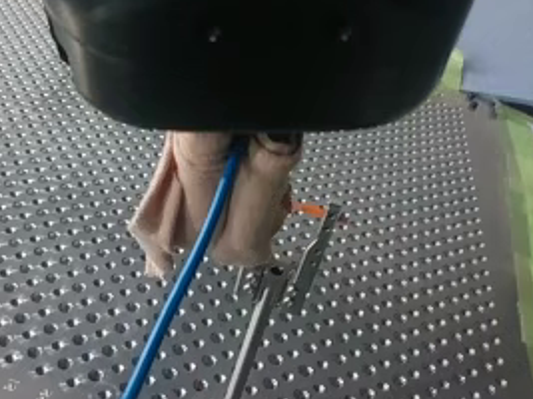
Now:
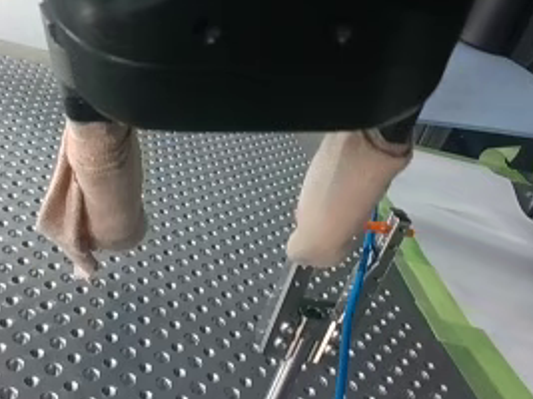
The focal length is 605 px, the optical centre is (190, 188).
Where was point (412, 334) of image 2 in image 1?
[495, 330]
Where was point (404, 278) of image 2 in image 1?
[517, 281]
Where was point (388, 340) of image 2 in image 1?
[464, 329]
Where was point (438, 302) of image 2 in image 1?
out of view
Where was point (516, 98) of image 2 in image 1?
out of view
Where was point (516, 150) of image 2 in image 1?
out of view
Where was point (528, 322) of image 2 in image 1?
out of view
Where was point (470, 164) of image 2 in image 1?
out of view
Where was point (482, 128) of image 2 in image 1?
out of view
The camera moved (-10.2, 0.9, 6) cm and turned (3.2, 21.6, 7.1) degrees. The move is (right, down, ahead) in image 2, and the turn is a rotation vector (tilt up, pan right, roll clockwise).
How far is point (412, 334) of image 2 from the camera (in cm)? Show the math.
Same point in image 1: (495, 330)
Lens distortion: small
Corrected for the turn = (495, 330) rotated by (-3.2, -21.6, -7.1) degrees = (262, 327)
Shift in x = 262 - 412 = -150 px
Pixels from centre = 262 - 190 = 72 px
Depth = (focal length * move right - pixels from centre * move ahead) / shift = (605 * (-10.2) - 72 * 6) / (-150) = (-6171 - 432) / (-150) = -6603 / (-150) = 44.0 cm
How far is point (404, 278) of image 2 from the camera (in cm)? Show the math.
Same point in image 1: (517, 281)
Lens distortion: small
Corrected for the turn = (517, 281) rotated by (-3.2, -21.6, -7.1) degrees = (273, 280)
Shift in x = 273 - 404 = -131 px
Pixels from centre = 273 - 190 = 83 px
Depth = (focal length * move right - pixels from centre * move ahead) / shift = (605 * (-10.2) - 83 * 6) / (-131) = (-6171 - 498) / (-131) = -6669 / (-131) = 50.9 cm
